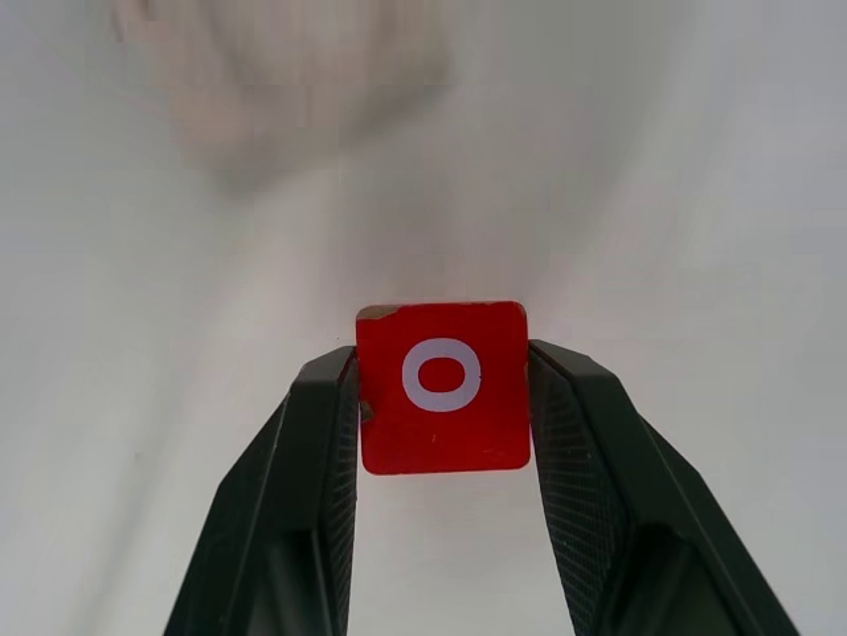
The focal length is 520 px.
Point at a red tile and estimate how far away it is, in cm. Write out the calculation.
Position in the image: (445, 386)
Edges: (440, 304), (448, 472)
Apparent size = sqrt((448 - 440)**2 + (472 - 304)**2) = 168 px
Actual size ~ 3.2 cm
Distance from the camera = focal length * actual size / apparent size = 520 * 3.2 / 168 = 9.9 cm
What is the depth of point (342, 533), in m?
0.070
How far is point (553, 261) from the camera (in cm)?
14.3
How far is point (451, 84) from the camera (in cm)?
13.8
